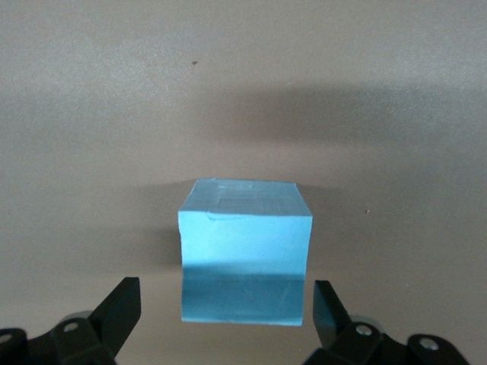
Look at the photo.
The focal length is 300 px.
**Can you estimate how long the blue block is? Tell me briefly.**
I make the blue block about 0.080 meters.

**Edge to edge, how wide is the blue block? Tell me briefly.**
Just about 0.057 meters.

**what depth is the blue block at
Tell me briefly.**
I'd estimate 0.131 meters.

